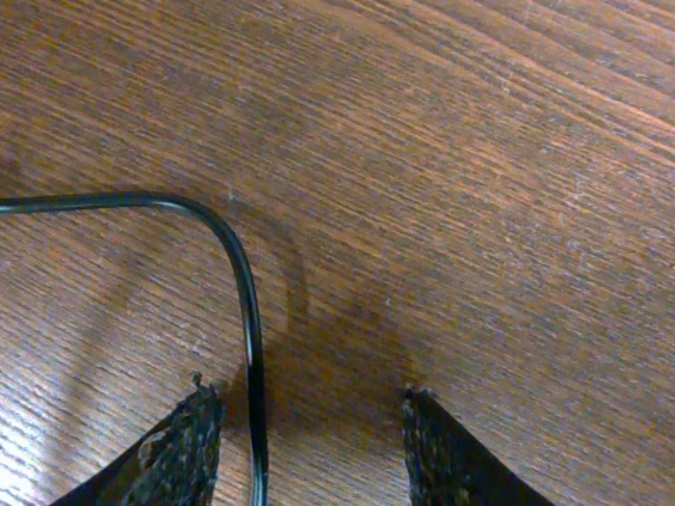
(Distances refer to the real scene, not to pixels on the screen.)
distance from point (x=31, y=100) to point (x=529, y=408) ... 14 centimetres.
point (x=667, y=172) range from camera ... 11 centimetres.
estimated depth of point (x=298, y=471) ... 10 centimetres.
